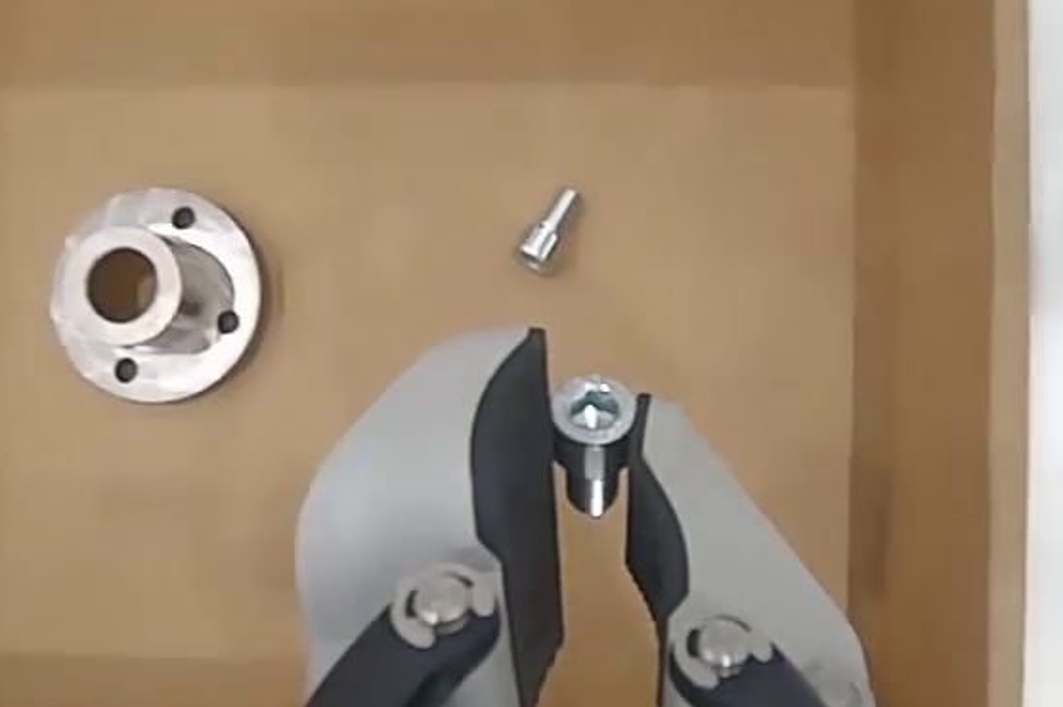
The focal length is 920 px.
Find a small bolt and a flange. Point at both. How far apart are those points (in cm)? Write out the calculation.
Small bolt: at (591, 440), depth ≈ 12.5 cm
Flange: at (157, 321), depth ≈ 22.0 cm
Gap across the image ≈ 10.2 cm
Depth gap = 22.0 − 12.5 = 9.5 cm
Total distance = √(gap across the image² + depth gap²) = √(10.2² + 9.5²) = 13.9 cm
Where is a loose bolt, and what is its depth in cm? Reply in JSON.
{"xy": [545, 232], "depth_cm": 22.8}
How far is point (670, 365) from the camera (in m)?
0.234
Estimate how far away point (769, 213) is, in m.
0.233
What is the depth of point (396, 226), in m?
0.237
